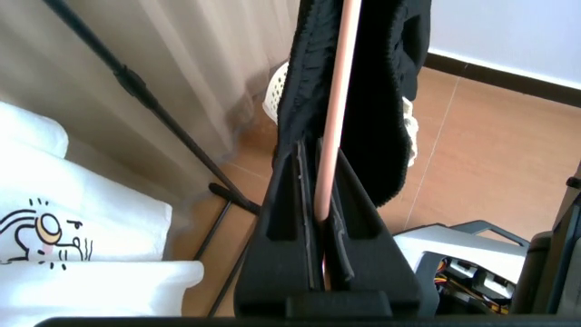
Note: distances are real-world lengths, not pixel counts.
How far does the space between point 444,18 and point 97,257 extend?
1.416 m

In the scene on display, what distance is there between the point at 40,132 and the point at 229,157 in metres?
0.816

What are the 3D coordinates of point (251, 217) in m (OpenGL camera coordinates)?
(-0.139, -0.218, -1.210)

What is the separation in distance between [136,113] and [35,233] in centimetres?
38.5

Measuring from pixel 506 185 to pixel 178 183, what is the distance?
1267 mm

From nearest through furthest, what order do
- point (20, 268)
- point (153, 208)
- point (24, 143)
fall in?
1. point (20, 268)
2. point (24, 143)
3. point (153, 208)

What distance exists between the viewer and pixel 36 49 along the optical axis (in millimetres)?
525

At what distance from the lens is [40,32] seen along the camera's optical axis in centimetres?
51.6

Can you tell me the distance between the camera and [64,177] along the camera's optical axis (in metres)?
0.578

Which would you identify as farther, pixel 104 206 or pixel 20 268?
pixel 104 206

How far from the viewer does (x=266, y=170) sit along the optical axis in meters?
1.305

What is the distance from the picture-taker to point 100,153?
77.6cm

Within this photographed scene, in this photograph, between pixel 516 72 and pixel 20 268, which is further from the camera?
pixel 516 72

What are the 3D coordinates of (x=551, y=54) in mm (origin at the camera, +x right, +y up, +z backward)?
(1003, 410, -1122)

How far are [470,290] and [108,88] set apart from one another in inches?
43.43

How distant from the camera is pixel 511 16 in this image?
1.074 meters

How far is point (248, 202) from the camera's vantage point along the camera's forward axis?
1.203m

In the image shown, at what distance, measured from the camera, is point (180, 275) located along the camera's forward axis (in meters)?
0.734

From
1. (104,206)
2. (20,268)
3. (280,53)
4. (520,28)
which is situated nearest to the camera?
(20,268)

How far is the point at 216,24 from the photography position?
919 mm

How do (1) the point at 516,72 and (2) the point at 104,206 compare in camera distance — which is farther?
(1) the point at 516,72

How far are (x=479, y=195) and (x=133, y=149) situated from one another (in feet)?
4.087

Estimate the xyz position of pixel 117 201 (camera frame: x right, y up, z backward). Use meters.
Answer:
(-0.405, -0.091, -0.715)
